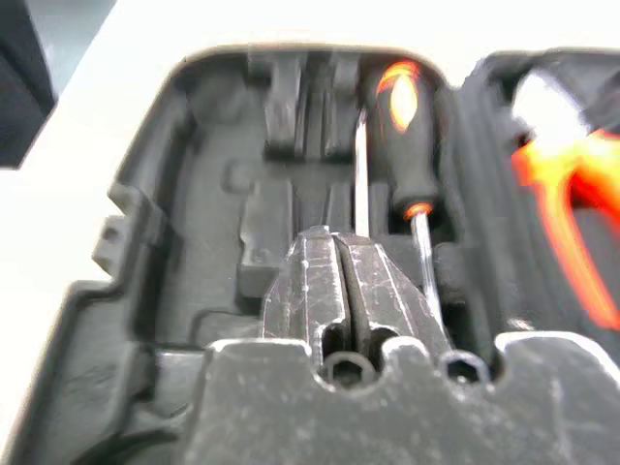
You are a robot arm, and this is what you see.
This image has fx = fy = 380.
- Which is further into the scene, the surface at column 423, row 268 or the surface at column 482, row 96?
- The surface at column 482, row 96.
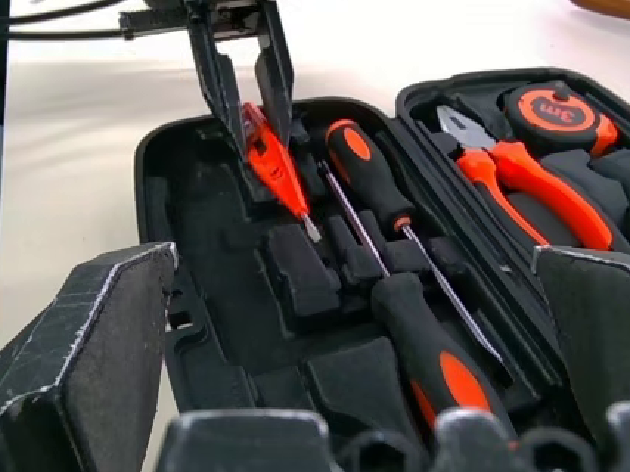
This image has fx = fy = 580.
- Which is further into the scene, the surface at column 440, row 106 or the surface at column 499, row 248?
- The surface at column 440, row 106.
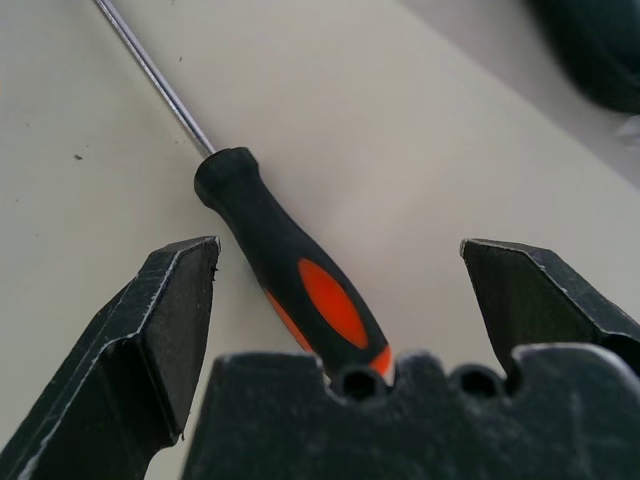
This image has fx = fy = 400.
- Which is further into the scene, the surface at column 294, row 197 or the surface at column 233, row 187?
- The surface at column 294, row 197.
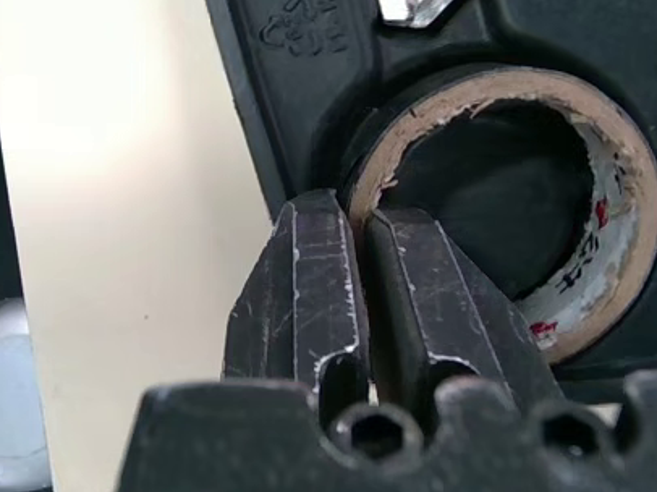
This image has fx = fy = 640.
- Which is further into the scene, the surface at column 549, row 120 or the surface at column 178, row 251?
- The surface at column 178, row 251.
